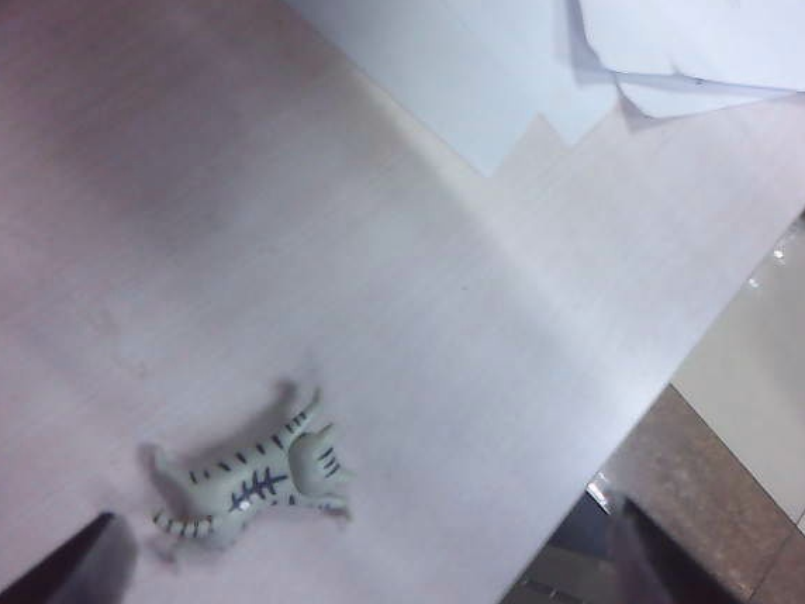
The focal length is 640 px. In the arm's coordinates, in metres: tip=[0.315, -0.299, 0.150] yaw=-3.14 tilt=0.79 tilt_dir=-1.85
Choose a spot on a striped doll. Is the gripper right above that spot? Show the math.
Striped doll: pixel (252, 479)
Where the gripper would land: (298, 475)
Error right in the image ≈ -0.013 m
Error up in the image ≈ -0.001 m
Image right, in the arm's axes = (cos(yaw), sin(yaw)) = (cos(-3.14), sin(-3.14)) = (-1.000, -0.002)
Image up, in the arm's axes = (-sin(yaw), cos(yaw)) = (0.002, -1.000)
Move = error right × image right + error up × image up = -0.013 × (-1.000, -0.002) + (-0.001) × (0.002, -1.000) = (0.013, 0.001) m
New position = tip + move = (0.315, -0.299) + (0.013, 0.001) = (0.328, -0.298) m
Length of the move = √(0.013² + 0.001²) = 0.013 m
Lined up (within 0.02 m)? 0.013 < 0.02, so yes
